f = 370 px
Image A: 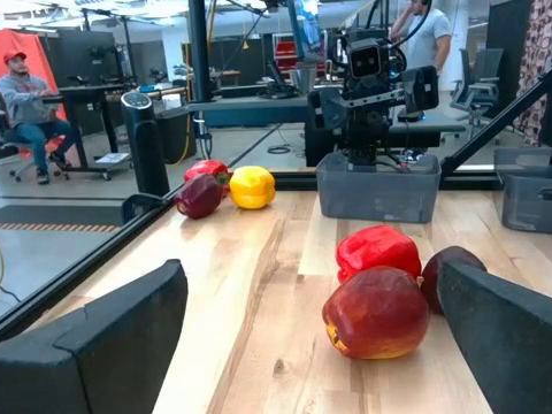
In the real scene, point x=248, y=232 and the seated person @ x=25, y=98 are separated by 428 centimeters, point to point.
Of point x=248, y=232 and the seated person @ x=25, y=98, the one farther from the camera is the seated person @ x=25, y=98.
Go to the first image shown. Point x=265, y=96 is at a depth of 119 centimeters.
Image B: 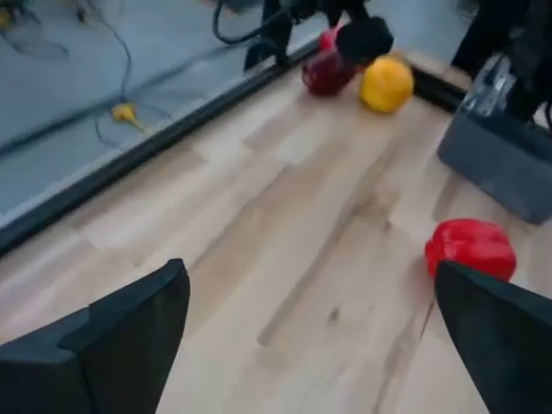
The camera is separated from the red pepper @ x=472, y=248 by 37 centimeters.
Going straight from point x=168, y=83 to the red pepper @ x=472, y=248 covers 207 centimeters.
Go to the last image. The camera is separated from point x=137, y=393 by 8 centimeters.
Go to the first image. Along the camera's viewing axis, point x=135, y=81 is 443 centimeters out.
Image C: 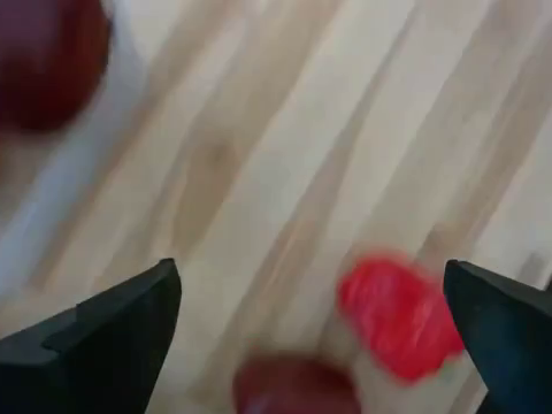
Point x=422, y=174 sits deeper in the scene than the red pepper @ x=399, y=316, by 6 centimeters.
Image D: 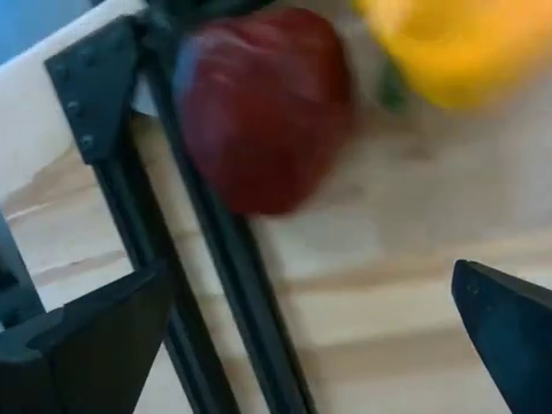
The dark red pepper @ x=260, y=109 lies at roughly 14 centimeters from the camera.
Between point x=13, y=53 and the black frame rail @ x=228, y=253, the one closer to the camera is the black frame rail @ x=228, y=253.
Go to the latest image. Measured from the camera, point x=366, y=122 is 19 centimeters away.
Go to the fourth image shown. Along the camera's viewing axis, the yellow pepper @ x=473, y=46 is 11 centimeters out.
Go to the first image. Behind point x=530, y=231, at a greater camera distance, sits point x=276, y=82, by 69 centimeters.
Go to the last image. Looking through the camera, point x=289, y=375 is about 22 centimeters away.
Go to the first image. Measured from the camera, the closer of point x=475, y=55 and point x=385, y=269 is point x=385, y=269.
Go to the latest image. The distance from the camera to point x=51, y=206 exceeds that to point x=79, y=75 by 6 centimeters.
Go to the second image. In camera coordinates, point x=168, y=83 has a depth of 213 centimeters.
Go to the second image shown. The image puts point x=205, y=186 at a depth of 44 centimeters.
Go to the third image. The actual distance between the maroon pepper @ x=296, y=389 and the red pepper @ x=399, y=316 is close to 7 centimeters.
